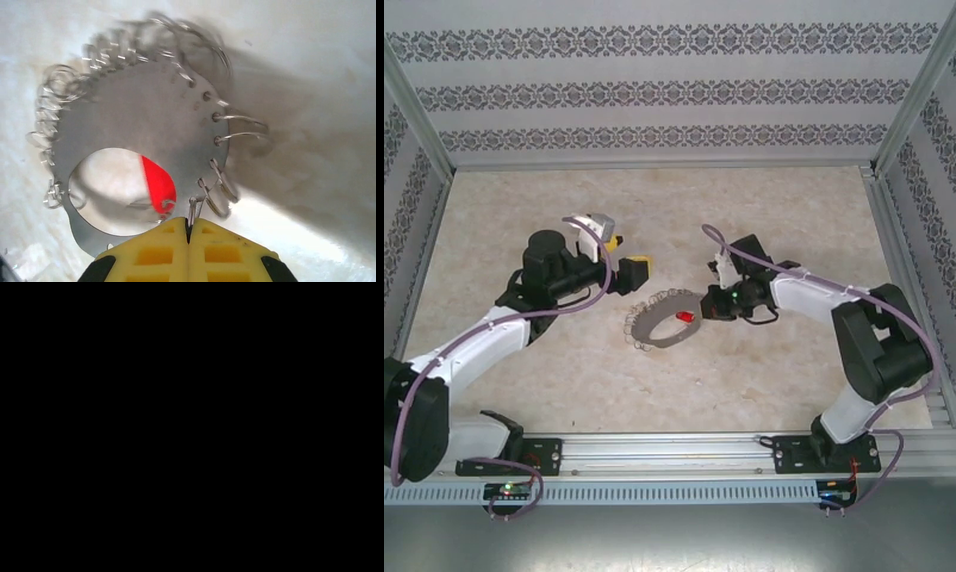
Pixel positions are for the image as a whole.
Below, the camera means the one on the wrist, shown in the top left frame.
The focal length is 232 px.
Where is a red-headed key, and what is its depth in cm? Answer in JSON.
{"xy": [157, 185], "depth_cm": 13.9}
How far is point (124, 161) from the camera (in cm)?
15.5
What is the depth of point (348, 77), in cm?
8.4
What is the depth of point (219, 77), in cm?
11.0
